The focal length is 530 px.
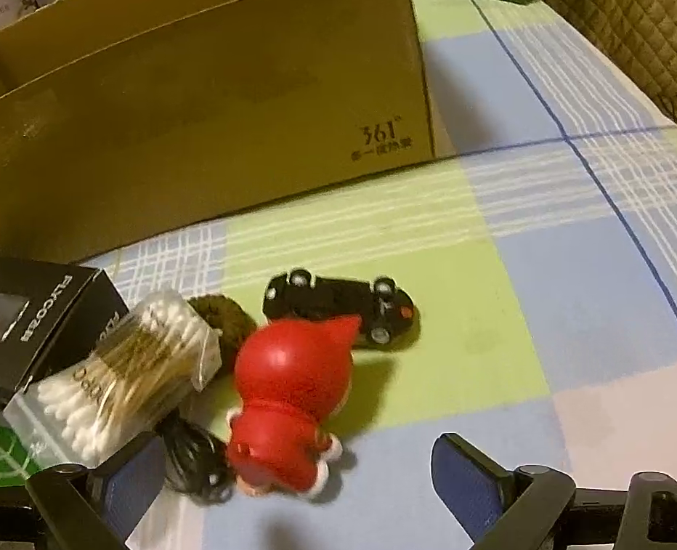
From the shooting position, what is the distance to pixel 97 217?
0.31 meters

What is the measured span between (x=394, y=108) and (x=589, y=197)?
0.12m

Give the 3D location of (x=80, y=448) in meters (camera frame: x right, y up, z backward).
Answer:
(-0.099, -0.066, -0.186)

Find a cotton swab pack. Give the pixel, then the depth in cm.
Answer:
[133, 384], 19.9 cm

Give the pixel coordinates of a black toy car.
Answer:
(342, 307)

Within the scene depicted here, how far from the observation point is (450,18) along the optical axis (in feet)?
1.55

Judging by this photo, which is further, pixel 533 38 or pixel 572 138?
pixel 533 38

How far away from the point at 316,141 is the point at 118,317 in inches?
5.76

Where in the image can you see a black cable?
[194, 460]

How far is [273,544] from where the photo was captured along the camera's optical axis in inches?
7.44

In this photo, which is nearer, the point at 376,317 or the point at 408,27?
the point at 376,317

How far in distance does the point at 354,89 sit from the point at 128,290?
17.4 centimetres

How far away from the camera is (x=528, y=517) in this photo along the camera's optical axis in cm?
7.6

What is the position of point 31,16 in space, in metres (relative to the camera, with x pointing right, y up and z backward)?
(-0.262, 0.234, -0.383)

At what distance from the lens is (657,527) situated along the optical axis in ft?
0.24

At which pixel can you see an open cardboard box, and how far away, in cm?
[183,114], 27.3 cm

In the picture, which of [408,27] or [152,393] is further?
[408,27]

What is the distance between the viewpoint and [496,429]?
205 mm

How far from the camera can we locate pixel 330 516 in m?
0.19

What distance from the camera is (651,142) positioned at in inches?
12.03

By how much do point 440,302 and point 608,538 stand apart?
179 millimetres
